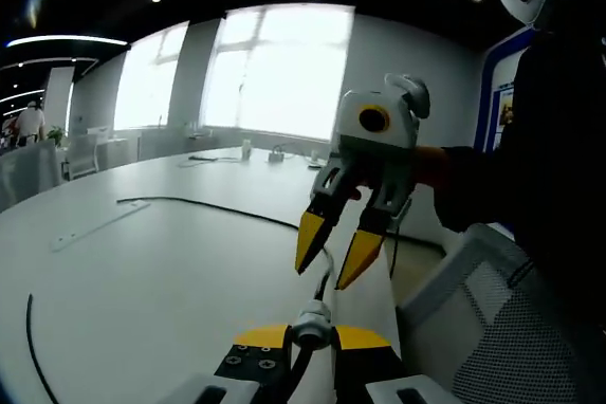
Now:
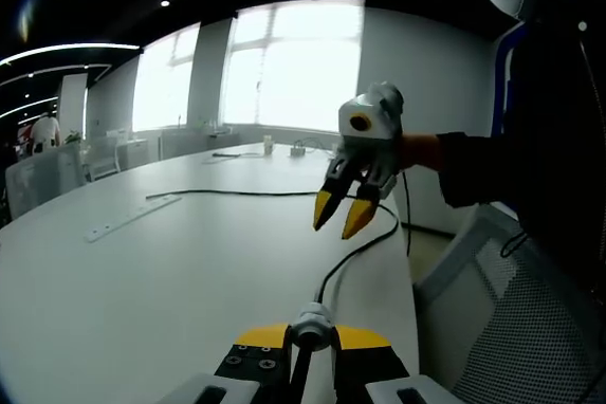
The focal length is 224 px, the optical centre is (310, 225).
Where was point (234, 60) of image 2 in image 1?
[219, 61]
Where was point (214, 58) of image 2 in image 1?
[199, 58]
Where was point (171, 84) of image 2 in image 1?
[155, 82]
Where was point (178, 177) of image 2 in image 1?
[153, 180]
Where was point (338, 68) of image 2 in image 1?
[323, 74]
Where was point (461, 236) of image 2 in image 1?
[452, 256]
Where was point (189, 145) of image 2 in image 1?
[168, 146]
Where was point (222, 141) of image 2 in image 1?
[201, 143]
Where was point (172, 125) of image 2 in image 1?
[153, 125]
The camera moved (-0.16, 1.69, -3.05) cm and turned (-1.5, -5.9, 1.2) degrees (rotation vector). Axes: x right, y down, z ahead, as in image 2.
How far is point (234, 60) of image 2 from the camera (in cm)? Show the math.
Same point in image 1: (219, 61)
Lens distortion: too large to triangulate
Depth: about 231.0 cm
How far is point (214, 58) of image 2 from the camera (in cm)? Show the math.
Same point in image 1: (199, 58)
Lens distortion: too large to triangulate
Depth: about 230.1 cm
